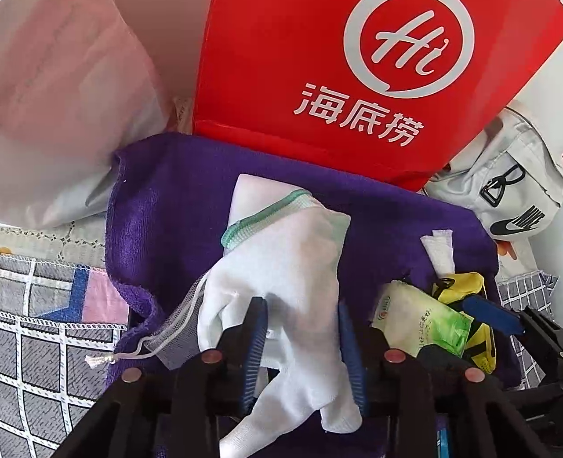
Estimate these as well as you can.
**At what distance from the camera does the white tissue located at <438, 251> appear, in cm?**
Around 24.5 cm

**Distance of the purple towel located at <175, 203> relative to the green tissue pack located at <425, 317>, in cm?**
Around 18.8 cm

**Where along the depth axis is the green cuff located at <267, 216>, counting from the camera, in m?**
Around 0.162 m

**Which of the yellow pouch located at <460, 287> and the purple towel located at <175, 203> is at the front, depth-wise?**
The purple towel

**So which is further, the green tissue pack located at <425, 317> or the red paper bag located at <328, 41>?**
The green tissue pack

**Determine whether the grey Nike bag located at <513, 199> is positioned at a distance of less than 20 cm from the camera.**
No

